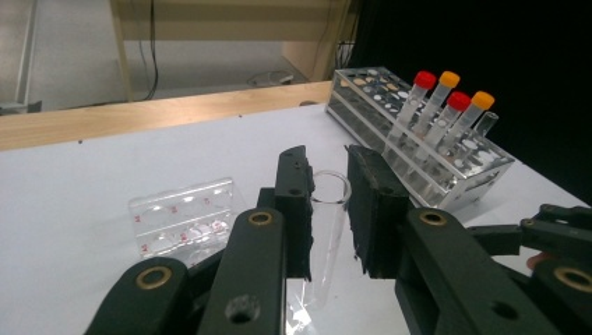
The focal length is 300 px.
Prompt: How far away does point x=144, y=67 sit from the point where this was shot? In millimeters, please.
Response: 1524 millimeters

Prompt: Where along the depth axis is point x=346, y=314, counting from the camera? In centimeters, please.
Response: 25.7 centimeters

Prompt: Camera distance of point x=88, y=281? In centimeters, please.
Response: 23.6 centimeters

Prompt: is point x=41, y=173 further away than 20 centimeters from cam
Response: yep

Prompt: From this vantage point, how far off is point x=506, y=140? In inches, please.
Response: 37.3 inches

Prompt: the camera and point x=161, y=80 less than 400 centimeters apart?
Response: yep

